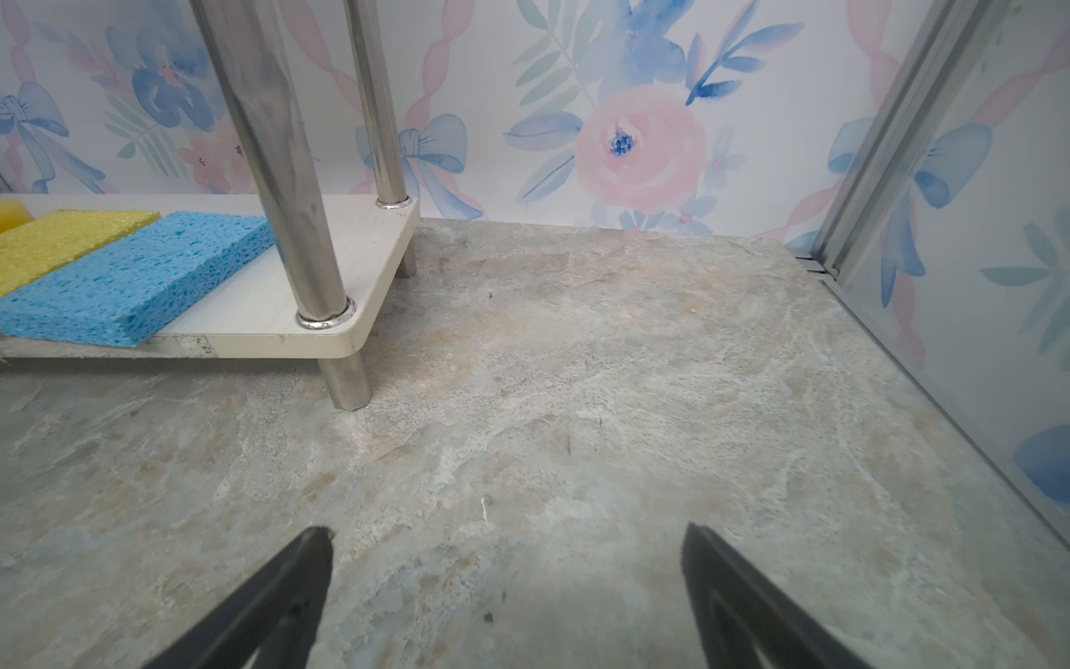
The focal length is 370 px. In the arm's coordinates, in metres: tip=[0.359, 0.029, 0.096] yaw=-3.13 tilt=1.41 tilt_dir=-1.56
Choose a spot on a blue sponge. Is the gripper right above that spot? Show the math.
Blue sponge: pixel (106, 300)
Spot straight below the gripper: (501, 667)
Gap right in the image ≈ -0.198 m
Gap up in the image ≈ 0.117 m
Image right, in the arm's axes = (cos(yaw), sin(yaw)) = (cos(-3.13), sin(-3.13)) = (-1.000, -0.012)
Image up, in the arm's axes = (-sin(yaw), cos(yaw)) = (0.012, -1.000)
Move = gap right · image right + gap up · image up = -0.198 · (-1.000, -0.012) + 0.117 · (0.012, -1.000) = (0.199, -0.115) m
Goal = tip + move = (0.359, 0.029) + (0.199, -0.115) = (0.558, -0.086) m
Distance to move = √(0.199² + (-0.115)²) = 0.230 m
Lined up (within 0.02 m)? 0.230 ≥ 0.02, so no
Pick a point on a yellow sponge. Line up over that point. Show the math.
Yellow sponge: pixel (64, 245)
Spot straight below the gripper: (501, 667)
Gap right in the image ≈ -0.275 m
Gap up in the image ≈ 0.179 m
Image right, in the arm's axes = (cos(yaw), sin(yaw)) = (cos(-3.13), sin(-3.13)) = (-1.000, -0.012)
Image up, in the arm's axes = (-sin(yaw), cos(yaw)) = (0.012, -1.000)
Move = gap right · image right + gap up · image up = -0.275 · (-1.000, -0.012) + 0.179 · (0.012, -1.000) = (0.277, -0.176) m
Goal = tip + move = (0.359, 0.029) + (0.277, -0.176) = (0.636, -0.147) m
Distance to move = √(0.277² + (-0.176)²) = 0.328 m
Lined up before moving (within 0.02 m)? 0.328 ≥ 0.02, so no
